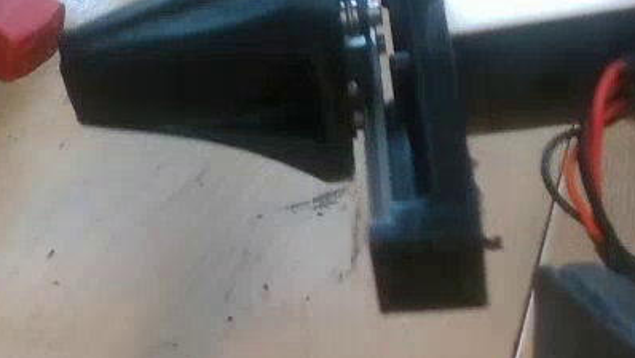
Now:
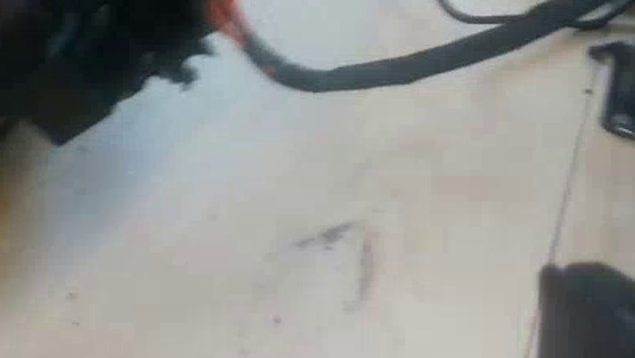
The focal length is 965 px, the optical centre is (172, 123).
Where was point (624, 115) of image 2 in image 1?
hidden
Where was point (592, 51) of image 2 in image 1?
hidden
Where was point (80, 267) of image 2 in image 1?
[61, 223]
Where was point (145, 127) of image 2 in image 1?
hidden
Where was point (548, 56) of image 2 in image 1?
hidden
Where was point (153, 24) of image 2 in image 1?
moved
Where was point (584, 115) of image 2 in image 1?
hidden
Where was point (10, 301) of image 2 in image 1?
out of view
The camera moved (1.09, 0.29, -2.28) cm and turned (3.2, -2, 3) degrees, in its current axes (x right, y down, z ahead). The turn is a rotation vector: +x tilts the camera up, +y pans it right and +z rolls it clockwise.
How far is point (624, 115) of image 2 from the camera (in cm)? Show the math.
In image 1: hidden, so can't triangulate
Depth: about 51.0 cm
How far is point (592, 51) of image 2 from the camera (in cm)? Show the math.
In image 1: hidden, so can't triangulate
Depth: about 55.3 cm
